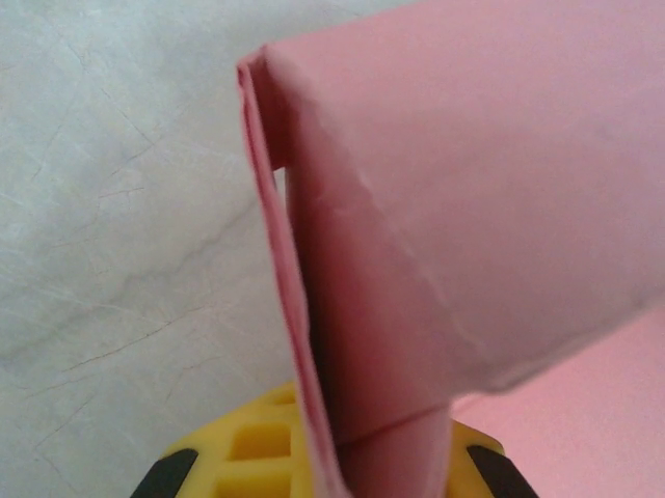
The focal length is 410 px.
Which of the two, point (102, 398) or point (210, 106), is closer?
point (102, 398)

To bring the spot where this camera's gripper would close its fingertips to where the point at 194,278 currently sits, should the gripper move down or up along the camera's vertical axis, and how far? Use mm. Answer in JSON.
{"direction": "up", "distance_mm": 26}

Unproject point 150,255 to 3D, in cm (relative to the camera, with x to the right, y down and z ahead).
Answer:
(-5.5, 0.2, 12.7)

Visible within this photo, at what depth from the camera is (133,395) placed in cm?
11.7

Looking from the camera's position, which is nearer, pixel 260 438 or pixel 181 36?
pixel 260 438

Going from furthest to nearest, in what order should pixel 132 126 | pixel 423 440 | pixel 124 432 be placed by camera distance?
pixel 132 126
pixel 124 432
pixel 423 440

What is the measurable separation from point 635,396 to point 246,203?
14.9 centimetres

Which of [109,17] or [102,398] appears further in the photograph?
[109,17]

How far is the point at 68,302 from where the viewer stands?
0.394ft

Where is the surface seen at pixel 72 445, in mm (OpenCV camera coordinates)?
(-71, 54, 112)

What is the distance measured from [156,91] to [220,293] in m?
0.074

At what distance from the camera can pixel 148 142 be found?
135mm

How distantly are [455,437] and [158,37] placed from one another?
0.156 metres

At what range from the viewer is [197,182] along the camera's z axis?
135 mm

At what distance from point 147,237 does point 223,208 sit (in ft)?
0.084

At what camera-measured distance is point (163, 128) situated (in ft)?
0.450

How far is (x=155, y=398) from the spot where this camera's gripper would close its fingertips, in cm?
5.7

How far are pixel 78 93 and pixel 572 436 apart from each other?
0.657ft

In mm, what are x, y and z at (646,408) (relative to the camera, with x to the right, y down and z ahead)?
(111, 55, 140)

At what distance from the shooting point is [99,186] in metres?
0.129

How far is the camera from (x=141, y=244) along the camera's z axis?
127mm

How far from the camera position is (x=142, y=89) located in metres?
0.139

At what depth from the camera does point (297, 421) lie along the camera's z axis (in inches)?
2.79

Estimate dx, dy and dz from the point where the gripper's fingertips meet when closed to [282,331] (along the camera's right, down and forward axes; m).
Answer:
(-0.015, -0.010, 0.036)

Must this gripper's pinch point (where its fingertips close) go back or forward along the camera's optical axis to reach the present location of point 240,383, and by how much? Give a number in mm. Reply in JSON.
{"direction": "forward", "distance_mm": 30}

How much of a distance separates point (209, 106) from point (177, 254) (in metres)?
0.054

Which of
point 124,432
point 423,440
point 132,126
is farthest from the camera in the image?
point 132,126
